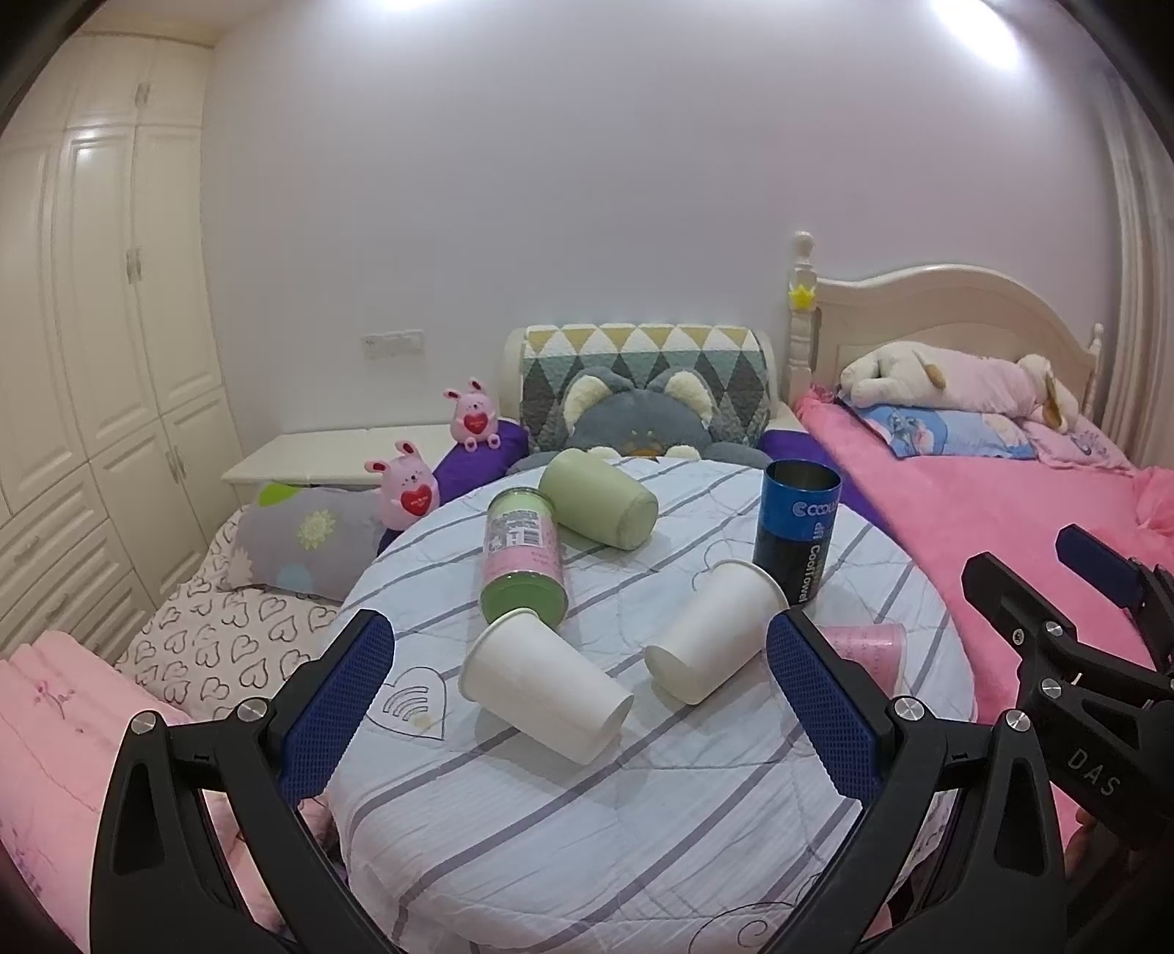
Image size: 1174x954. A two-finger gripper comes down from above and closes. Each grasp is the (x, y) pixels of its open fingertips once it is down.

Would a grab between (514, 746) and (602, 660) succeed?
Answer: Yes

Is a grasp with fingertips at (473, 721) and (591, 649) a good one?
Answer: Yes

